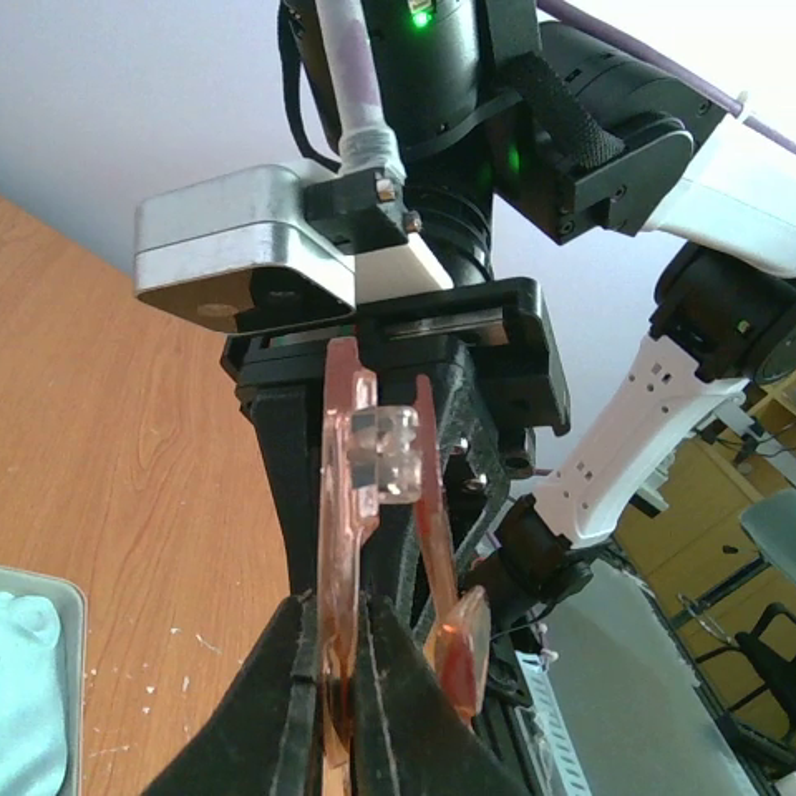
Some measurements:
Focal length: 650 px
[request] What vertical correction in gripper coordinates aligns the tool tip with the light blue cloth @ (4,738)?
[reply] down 178 mm
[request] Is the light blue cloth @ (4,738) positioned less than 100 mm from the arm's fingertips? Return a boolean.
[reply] false
